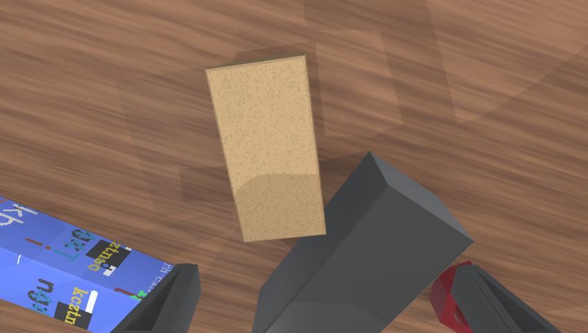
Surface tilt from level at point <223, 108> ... 0 deg
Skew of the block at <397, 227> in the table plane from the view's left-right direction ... 56 deg
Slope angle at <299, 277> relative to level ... 90 deg
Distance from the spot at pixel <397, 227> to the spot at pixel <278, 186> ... 4.9 centimeters
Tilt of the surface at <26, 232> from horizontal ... 90 deg
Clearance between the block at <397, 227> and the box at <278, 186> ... 0.8 centimeters
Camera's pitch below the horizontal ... 69 deg
